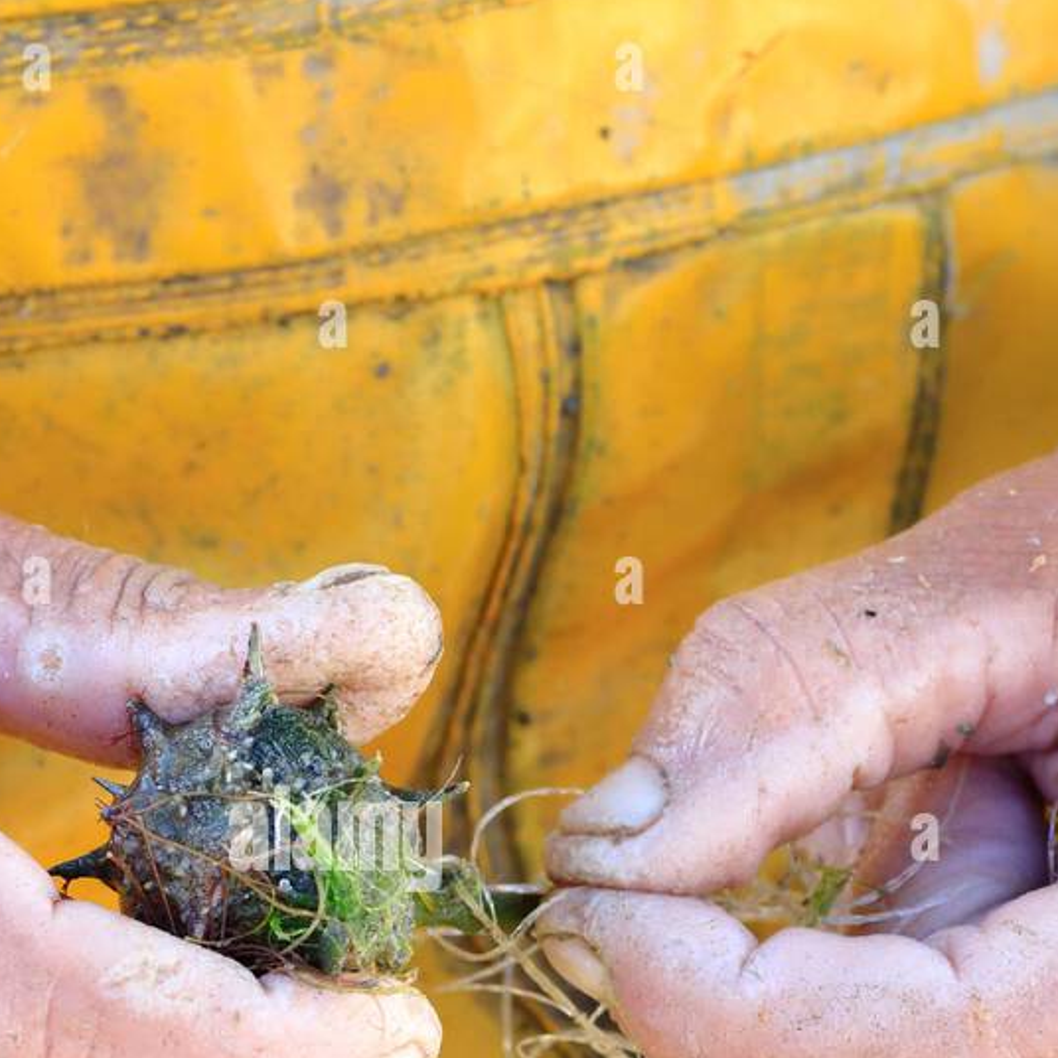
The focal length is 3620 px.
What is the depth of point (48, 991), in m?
0.43
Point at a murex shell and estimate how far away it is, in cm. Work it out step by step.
Location: (267, 835)
Endpoints: (103, 784), (415, 903)
Size in the image = sqrt((415 - 103)^2 + (903 - 784)^2) = 334 px
Physical size ≈ 4.2 cm
Distance from the camera = focal length * physical size / size in the image = 3620 * 4.2 / 334 = 45.5 cm
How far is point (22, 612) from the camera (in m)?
0.46
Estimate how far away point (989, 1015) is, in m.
0.47
